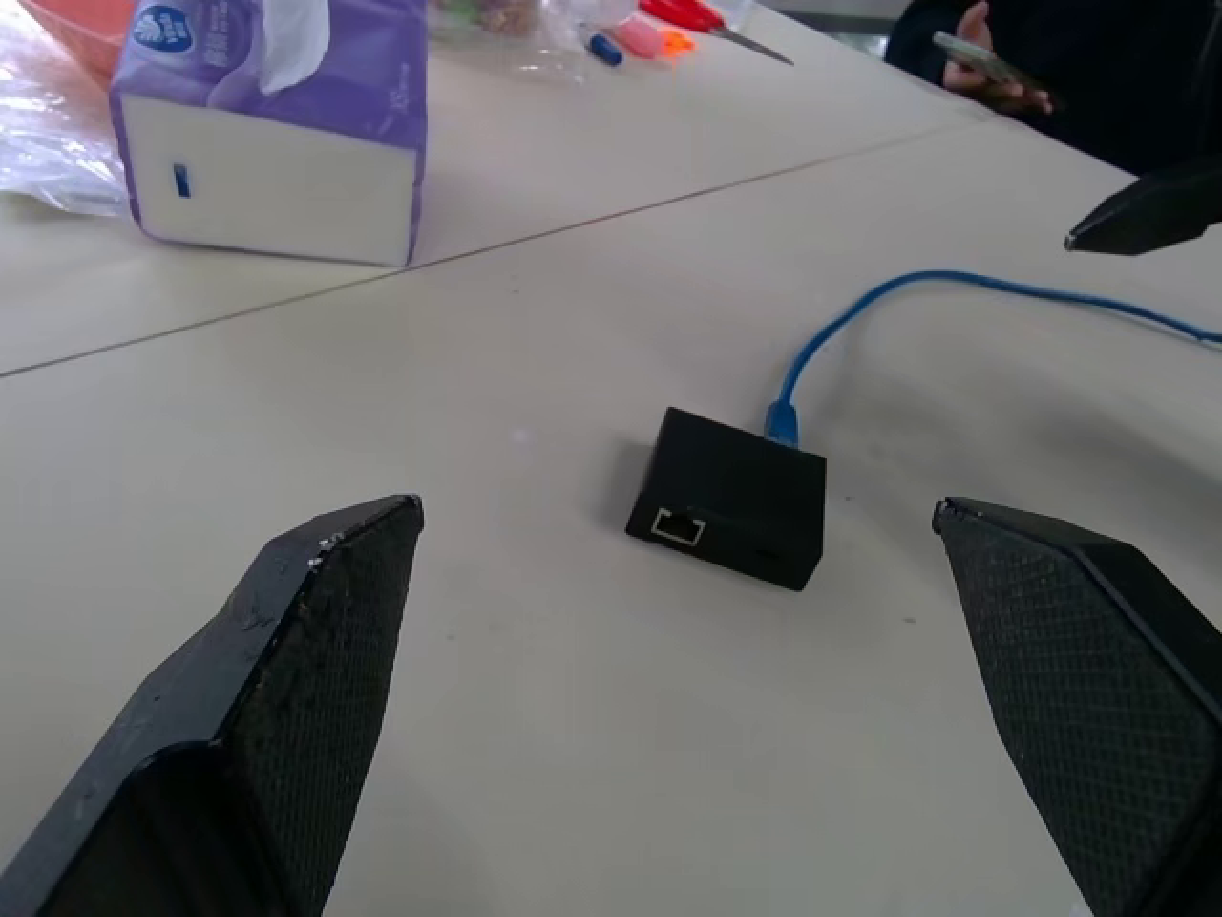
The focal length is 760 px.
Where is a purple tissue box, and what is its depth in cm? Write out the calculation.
Pixel: (277, 119)
Edge pixels: (112, 128), (426, 134)
Apparent size = sqrt((426 - 112)**2 + (134 - 128)**2) = 314 px
Actual size ~ 9.4 cm
Distance = focal length * actual size / apparent size = 760 * 9.4 / 314 = 22.8 cm
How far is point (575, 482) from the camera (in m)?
0.233
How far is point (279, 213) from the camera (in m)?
0.260
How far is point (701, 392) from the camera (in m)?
0.278
